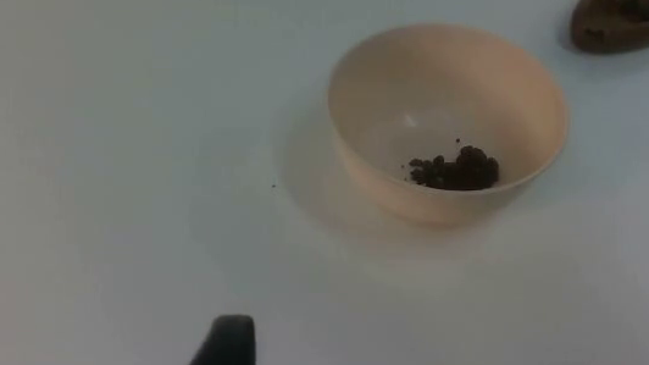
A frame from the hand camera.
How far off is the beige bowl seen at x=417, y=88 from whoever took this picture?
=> Roughly 52.8 centimetres.
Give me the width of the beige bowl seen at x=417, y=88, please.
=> Roughly 13.9 centimetres.
